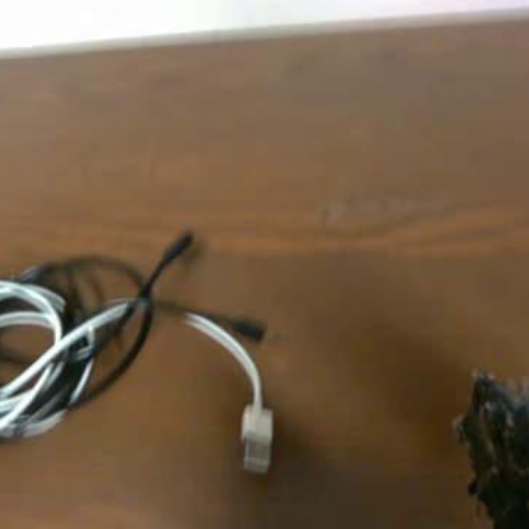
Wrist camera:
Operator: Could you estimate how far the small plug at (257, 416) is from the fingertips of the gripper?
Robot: About 14.1 centimeters.
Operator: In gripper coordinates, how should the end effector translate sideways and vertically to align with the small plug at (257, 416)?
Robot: Right: 1.9 centimeters / down: 9.1 centimeters.
